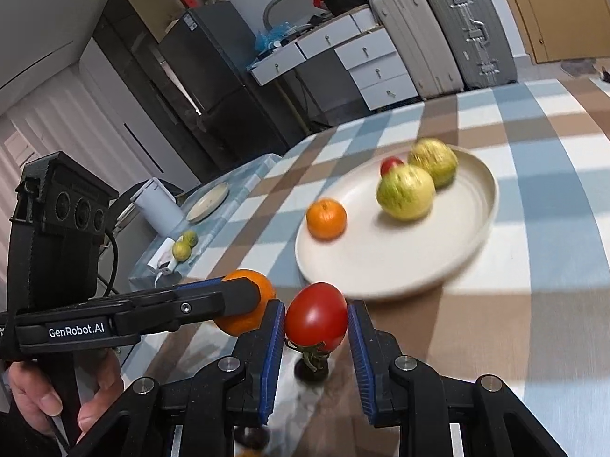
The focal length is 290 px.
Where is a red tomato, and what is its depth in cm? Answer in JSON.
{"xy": [316, 313], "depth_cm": 11.9}
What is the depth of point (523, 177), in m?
0.22
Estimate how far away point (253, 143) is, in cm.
225.4
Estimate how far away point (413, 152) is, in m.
0.26
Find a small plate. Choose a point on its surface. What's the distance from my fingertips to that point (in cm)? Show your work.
Where the fingertips would meet: pixel (317, 319), depth ≈ 12.9 cm
Small plate: pixel (208, 201), depth ≈ 98.4 cm
Ahead = object depth - fingertip depth = 98.4 - 12.9 = 85.5 cm
Right of the fingertips ≈ -38.8 cm
Down from the fingertips ≈ -17.7 cm
Distance = sqrt(ahead^2 + right^2 + down^2) = sqrt(85.5^2 + (-38.8)^2 + (-17.7)^2) = 95.5 cm
